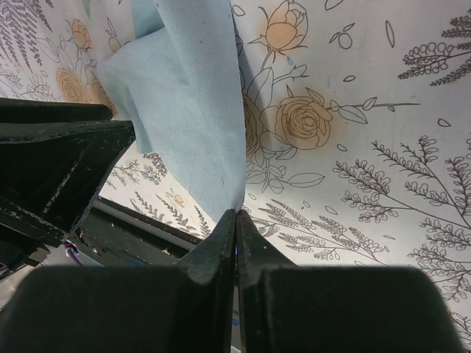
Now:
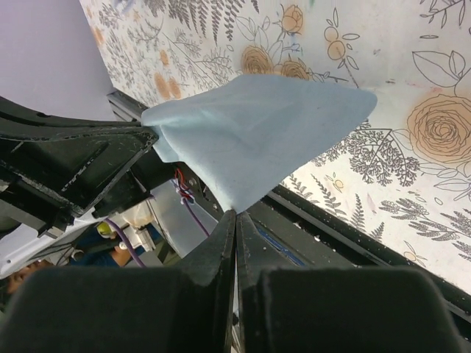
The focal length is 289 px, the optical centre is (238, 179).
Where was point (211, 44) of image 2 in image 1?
[27, 72]
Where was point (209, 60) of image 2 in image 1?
[32, 90]
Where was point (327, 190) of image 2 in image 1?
[172, 207]
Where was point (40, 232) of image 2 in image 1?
moved
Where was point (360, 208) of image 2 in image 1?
[203, 220]
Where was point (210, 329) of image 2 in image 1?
on the gripper
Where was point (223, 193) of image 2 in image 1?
moved
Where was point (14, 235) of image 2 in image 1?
out of view
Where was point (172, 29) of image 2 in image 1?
out of view
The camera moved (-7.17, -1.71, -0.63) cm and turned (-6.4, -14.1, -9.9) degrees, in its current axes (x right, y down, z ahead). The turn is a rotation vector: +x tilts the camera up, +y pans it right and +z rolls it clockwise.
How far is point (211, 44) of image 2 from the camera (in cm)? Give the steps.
Match in image 1: (27, 72)
Lens distortion: small
With the camera's turn undone = (27, 72) rotated by (6.4, 14.1, 9.9) degrees = (135, 23)
Parallax in x = 135 − 211 = -76 px
Pixels from centre = 135 − 238 = -103 px
Depth = (focal length × move right − pixels from centre × move ahead) ÷ parallax = (289 × (-7.17) − (-103) × (-0.63)) ÷ (-76) = (-2072.13 − 64.89) ÷ (-76) = -2137.02 ÷ (-76) = 28.1 cm
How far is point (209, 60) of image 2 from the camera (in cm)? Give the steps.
Match in image 1: (32, 90)
Lens distortion: small
With the camera's turn undone = (32, 90) rotated by (6.4, 14.1, 9.9) degrees = (137, 41)
Parallax in x = 137 − 209 = -72 px
Pixels from centre = 137 − 238 = -101 px
Depth = (focal length × move right − pixels from centre × move ahead) ÷ parallax = (289 × (-7.17) − (-101) × (-0.63)) ÷ (-72) = (-2072.13 − 63.63) ÷ (-72) = -2135.76 ÷ (-72) = 29.7 cm
